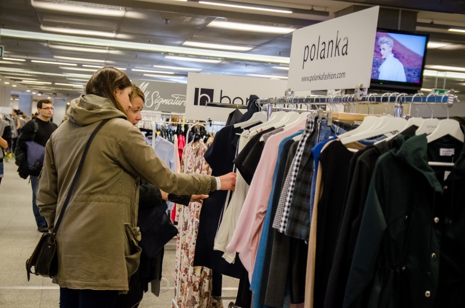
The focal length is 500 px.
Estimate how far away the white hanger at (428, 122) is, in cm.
187.1
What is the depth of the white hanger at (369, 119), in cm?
205.5
